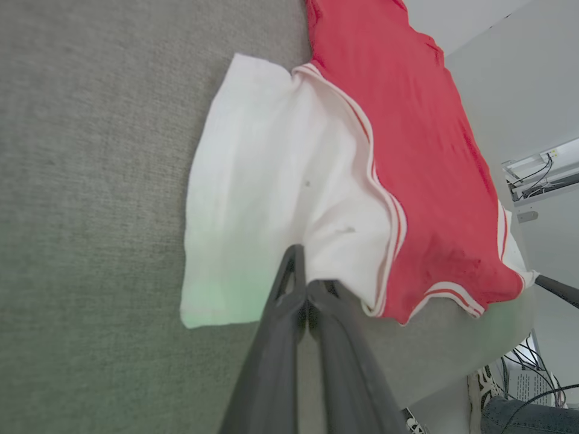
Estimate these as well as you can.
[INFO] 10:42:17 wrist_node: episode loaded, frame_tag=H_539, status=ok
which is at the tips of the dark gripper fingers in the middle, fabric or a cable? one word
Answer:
Fabric
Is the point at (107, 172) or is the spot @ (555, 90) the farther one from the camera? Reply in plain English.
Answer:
I'd go with the spot @ (555, 90).
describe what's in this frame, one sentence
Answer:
A red and white piece of fabric lies partly folded on a grey surface with dark gripper fingers at its white part, and cables and equipment show at the right.
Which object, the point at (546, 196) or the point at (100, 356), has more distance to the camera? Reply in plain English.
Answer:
I'd go with the point at (546, 196).
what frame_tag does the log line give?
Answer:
H_539
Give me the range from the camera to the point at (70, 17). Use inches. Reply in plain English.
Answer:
5.0 in from the camera.
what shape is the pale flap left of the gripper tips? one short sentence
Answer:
It's roughly a four-sided panel with slightly curved edges.
